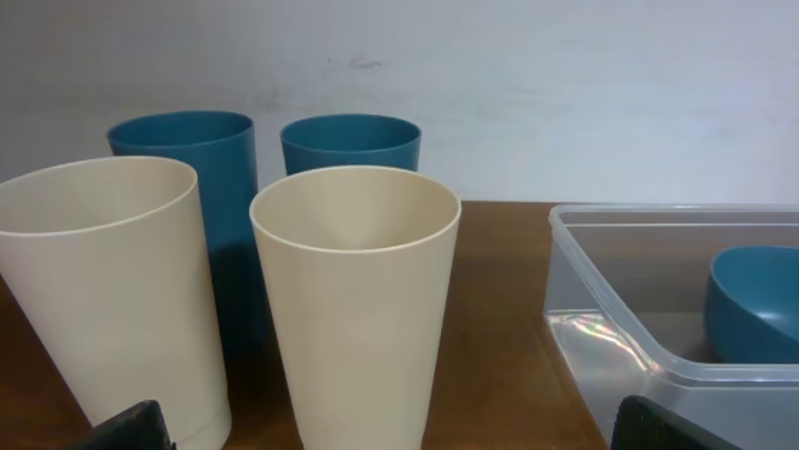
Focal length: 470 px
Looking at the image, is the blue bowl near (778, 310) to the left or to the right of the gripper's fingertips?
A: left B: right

B

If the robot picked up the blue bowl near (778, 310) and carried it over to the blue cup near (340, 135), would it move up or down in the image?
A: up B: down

A

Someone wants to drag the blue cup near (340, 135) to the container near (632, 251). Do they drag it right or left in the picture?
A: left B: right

B

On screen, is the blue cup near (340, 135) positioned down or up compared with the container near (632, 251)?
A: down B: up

B

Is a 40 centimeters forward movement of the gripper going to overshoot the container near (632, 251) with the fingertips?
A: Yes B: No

A

